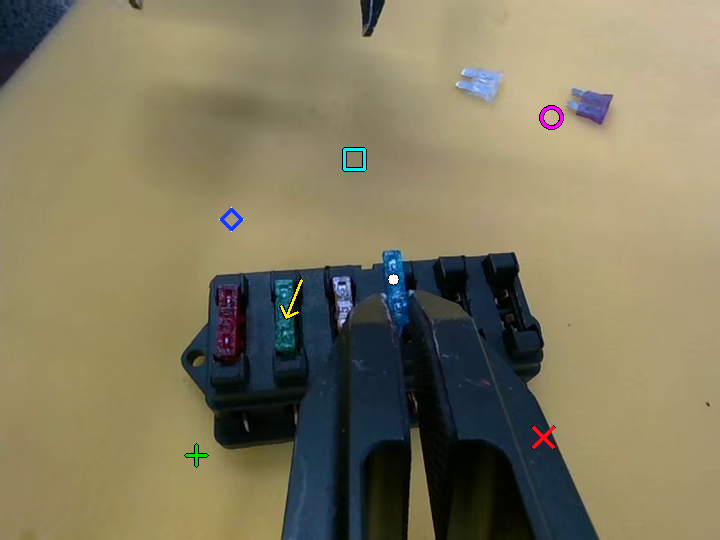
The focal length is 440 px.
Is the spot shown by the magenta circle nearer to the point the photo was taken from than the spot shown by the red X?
No.

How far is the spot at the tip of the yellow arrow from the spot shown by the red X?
Just about 75 millimeters.

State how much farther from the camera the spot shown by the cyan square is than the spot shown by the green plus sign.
Roughly 53 millimeters.

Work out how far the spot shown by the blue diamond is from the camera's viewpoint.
Approximately 157 millimeters.

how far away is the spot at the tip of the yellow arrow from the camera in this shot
120 millimeters.

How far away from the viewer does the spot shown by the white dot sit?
Maybe 109 millimeters.

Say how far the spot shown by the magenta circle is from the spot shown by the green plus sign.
193 millimeters or so.

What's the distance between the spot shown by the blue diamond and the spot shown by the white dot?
Looks like 75 millimeters.

